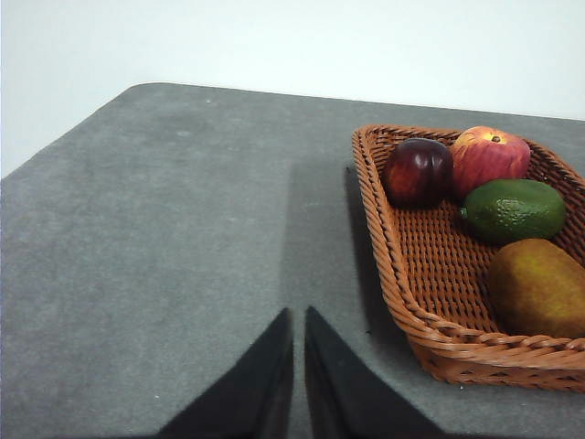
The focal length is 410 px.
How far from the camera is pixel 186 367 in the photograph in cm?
24.0

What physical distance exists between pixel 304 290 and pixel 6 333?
0.615 feet

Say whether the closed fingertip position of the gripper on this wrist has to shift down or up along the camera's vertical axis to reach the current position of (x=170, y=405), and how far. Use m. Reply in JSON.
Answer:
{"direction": "down", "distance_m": 0.068}

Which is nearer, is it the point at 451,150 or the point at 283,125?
the point at 451,150

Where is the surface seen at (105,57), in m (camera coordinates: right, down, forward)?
(-0.313, -0.263, 0.673)

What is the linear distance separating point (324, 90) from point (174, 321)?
0.54m

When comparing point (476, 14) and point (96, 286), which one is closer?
point (96, 286)

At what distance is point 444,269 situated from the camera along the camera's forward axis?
12.62 inches

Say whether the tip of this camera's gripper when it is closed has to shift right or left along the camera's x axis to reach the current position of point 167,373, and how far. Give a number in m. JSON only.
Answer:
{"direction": "left", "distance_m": 0.075}

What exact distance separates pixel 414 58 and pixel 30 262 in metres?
0.61

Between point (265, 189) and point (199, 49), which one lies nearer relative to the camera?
point (265, 189)

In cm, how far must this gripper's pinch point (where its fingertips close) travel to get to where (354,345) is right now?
15.2

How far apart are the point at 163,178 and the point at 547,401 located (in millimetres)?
367

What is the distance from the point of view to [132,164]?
1.465 ft

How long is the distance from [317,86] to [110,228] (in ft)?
1.52

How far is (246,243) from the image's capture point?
0.34 metres

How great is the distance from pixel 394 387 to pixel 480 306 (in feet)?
0.31

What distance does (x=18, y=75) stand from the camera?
685 mm

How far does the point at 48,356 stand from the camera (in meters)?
0.24

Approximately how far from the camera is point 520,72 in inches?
27.05

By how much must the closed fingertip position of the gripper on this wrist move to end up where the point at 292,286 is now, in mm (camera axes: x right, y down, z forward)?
(-6, 19, 181)

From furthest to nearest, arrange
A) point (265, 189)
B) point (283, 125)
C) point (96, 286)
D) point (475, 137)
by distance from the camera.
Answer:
point (283, 125), point (265, 189), point (475, 137), point (96, 286)

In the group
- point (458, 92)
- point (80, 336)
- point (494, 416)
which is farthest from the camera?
point (458, 92)

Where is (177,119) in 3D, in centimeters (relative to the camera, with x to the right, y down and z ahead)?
(-16.6, -13.8, 57.0)

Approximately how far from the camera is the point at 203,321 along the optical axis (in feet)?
0.88

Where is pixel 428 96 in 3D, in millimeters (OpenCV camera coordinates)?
(220, -211, 711)

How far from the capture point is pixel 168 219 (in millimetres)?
364
